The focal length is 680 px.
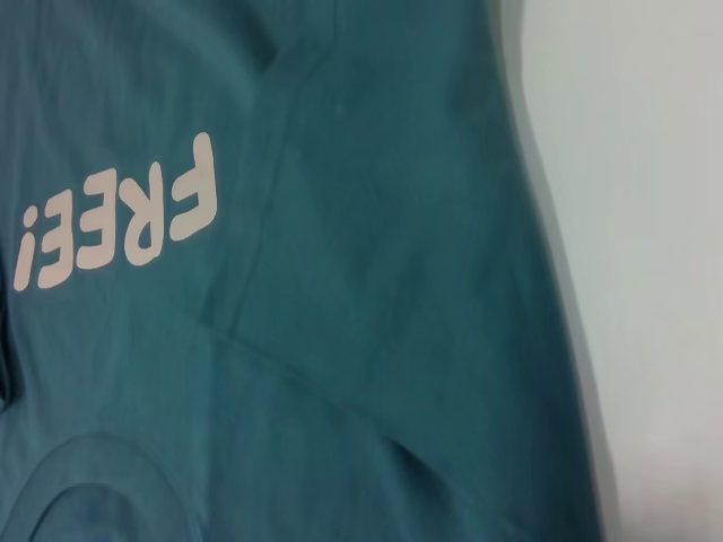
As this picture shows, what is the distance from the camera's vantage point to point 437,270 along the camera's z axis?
0.760 ft

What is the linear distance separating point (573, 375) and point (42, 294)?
308mm

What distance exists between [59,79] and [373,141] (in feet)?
0.83

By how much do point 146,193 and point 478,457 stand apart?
22.1 centimetres

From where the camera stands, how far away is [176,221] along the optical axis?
0.33m

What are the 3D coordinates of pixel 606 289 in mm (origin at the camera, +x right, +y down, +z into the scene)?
(70, 5, 204)

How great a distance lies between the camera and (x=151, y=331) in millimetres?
326

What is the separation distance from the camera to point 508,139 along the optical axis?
22.6 centimetres

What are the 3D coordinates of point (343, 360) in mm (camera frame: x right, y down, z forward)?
(-9, 32, 252)

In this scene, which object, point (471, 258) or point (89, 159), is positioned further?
point (89, 159)

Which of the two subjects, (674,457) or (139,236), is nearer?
(674,457)

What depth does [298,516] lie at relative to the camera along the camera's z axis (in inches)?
10.03

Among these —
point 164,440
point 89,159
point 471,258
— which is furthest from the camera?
point 89,159

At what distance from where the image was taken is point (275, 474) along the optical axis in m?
0.27

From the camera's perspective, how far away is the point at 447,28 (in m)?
0.24

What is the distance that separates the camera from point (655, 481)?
18.9 centimetres

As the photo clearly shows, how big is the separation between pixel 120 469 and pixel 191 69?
7.65 inches

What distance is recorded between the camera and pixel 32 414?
376 millimetres

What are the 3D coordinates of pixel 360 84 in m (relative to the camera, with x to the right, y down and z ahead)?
(-0.003, -0.074, 0.268)

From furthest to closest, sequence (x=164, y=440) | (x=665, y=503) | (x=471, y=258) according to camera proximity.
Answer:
(x=164, y=440) → (x=471, y=258) → (x=665, y=503)

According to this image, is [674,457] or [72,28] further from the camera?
[72,28]

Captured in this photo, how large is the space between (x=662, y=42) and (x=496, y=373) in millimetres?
111
